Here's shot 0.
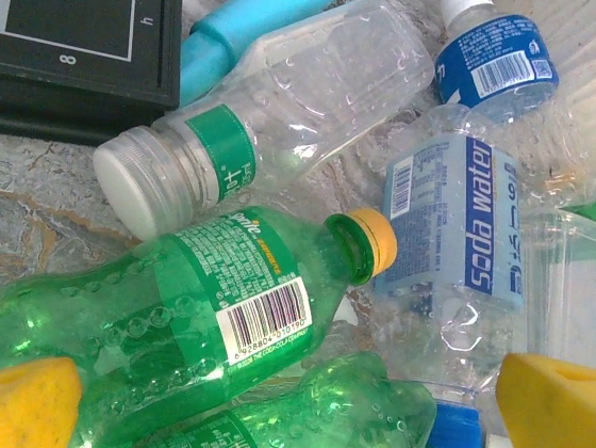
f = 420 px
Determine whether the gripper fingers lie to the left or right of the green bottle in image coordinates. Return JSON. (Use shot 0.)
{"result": "right"}
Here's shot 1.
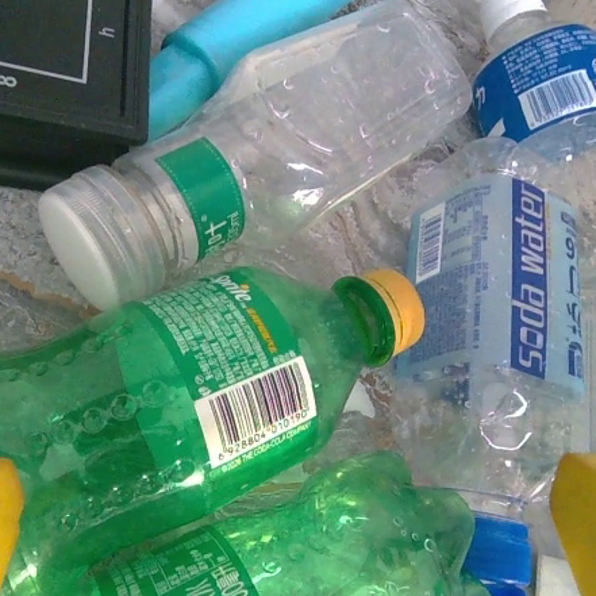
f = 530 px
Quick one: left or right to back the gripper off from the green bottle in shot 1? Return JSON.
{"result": "right"}
